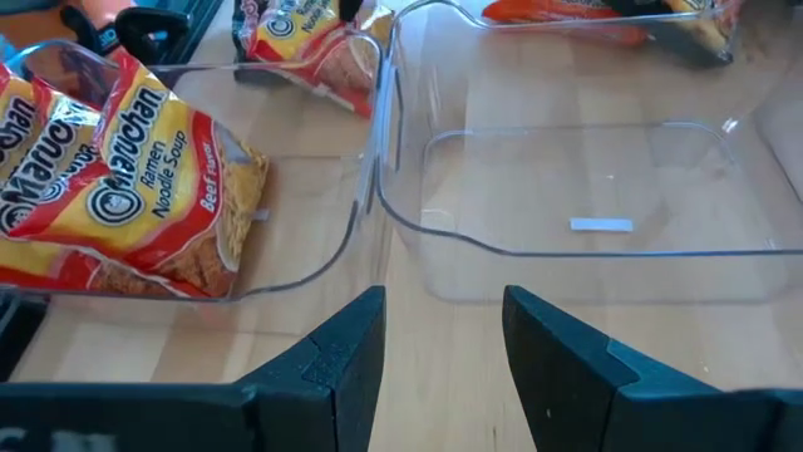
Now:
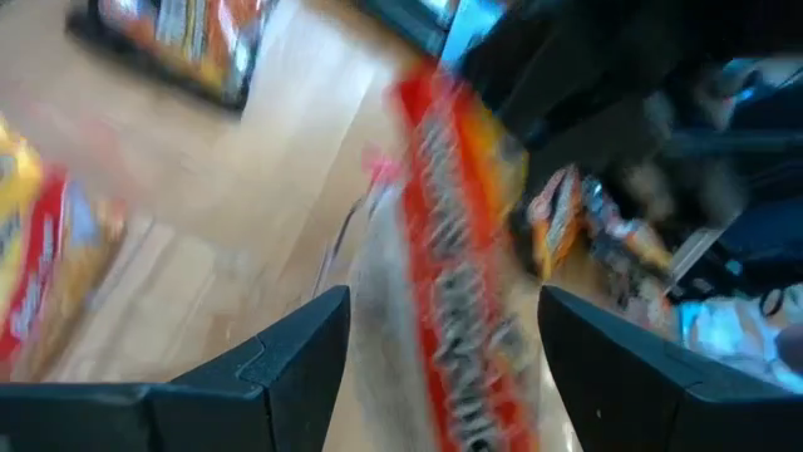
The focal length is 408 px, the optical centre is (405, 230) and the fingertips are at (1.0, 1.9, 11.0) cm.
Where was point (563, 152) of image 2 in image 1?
out of view
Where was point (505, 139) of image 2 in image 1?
out of view
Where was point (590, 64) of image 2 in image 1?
out of view
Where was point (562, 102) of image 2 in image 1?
out of view
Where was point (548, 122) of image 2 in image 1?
out of view
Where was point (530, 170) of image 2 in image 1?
out of view
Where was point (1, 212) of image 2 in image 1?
[168, 133]
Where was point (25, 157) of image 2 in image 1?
[172, 95]
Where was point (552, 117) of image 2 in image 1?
out of view
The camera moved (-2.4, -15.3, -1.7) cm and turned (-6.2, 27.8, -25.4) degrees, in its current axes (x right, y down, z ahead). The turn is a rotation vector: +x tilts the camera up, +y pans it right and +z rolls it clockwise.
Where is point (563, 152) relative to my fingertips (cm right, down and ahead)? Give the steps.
Match in image 1: out of view, so can't triangulate
Estimated depth ≈ 16.0 cm
Right of the camera = (x − centre x) × depth / focal length = (563 − 405) × 16.0 / 408 = 6.2 cm
Down from the camera = (y − centre y) × depth / focal length = (152 − 230) × 16.0 / 408 = -3.1 cm
From the fingertips = (right, down, depth) − fingertips = (6.2, -3.1, 16.0) − (1.0, 1.9, 11.0) = (5.2, -5.0, 5.0) cm
Is that point where the fingertips would close? no
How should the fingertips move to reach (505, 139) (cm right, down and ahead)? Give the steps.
Match in image 1: out of view, so can't triangulate
Estimated depth ≈ 15.5 cm
Right of the camera = (x − centre x) × depth / focal length = (505 − 405) × 15.5 / 408 = 3.8 cm
Down from the camera = (y − centre y) × depth / focal length = (139 − 230) × 15.5 / 408 = -3.5 cm
From the fingertips = (right, down, depth) − fingertips = (3.8, -3.5, 15.5) − (1.0, 1.9, 11.0) = (2.8, -5.4, 4.5) cm
Is that point where the fingertips would close? no
